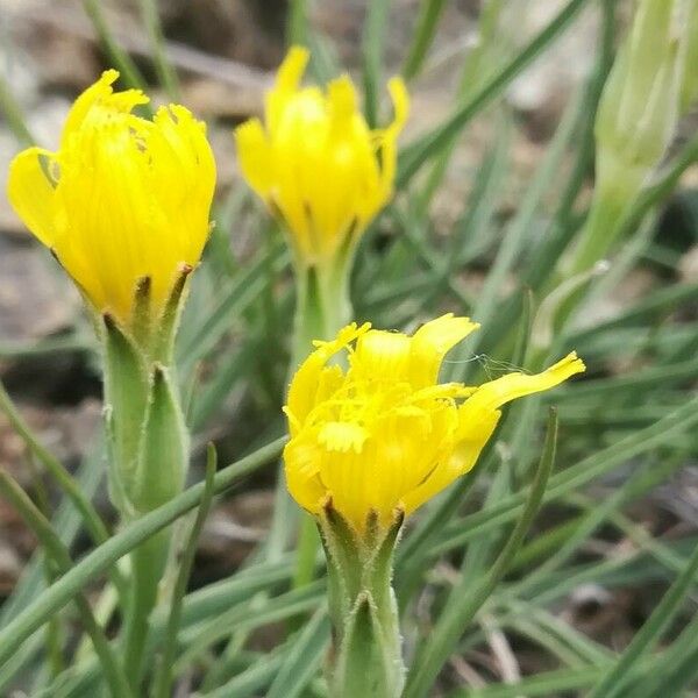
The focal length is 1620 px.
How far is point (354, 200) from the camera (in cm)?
17.0
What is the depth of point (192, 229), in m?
0.132
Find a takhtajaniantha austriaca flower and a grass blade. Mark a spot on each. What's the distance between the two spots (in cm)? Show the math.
Takhtajaniantha austriaca flower: pixel (120, 198), depth ≈ 12.7 cm
Grass blade: pixel (184, 581), depth ≈ 13.3 cm
Gap across the image ≈ 3.1 cm
Depth gap = 13.3 - 12.7 = 0.6 cm
Straight-line distance = √(gap across the image² + depth gap²) = √(3.1² + 0.6²) = 3.2 cm
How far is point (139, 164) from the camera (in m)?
0.130
